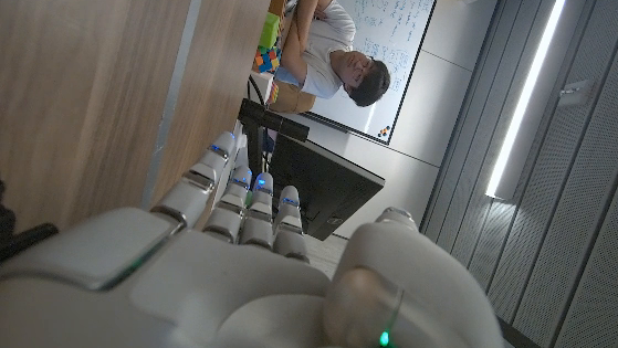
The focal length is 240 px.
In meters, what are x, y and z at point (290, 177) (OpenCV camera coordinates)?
(-0.070, 0.013, 0.894)

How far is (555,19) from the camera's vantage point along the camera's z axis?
5.145 feet

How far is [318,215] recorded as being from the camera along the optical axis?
1.024 meters

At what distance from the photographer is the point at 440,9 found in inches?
89.97

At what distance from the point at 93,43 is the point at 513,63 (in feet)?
8.406

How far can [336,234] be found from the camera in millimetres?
2338

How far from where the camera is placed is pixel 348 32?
4.339 feet

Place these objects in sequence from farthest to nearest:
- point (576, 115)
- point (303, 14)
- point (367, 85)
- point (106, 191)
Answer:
point (576, 115) > point (367, 85) > point (303, 14) > point (106, 191)

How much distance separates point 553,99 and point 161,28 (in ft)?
6.948

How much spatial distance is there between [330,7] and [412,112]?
135.9cm

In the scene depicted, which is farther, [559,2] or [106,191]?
[559,2]

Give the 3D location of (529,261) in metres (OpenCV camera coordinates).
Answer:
(1.227, 0.454, 1.368)

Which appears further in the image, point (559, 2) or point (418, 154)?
point (418, 154)

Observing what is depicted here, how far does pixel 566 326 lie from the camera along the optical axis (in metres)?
1.128

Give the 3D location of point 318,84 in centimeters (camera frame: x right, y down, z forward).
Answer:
(5.0, -42.7, 130.0)

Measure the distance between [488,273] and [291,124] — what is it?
1718 millimetres

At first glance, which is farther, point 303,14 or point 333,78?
point 333,78

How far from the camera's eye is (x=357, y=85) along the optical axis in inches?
50.14

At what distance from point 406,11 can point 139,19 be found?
236.5 cm

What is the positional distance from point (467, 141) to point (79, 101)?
249.7cm

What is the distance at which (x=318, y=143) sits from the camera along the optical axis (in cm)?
221.2

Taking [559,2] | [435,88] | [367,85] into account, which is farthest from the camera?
[435,88]

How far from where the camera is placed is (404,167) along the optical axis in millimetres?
2323
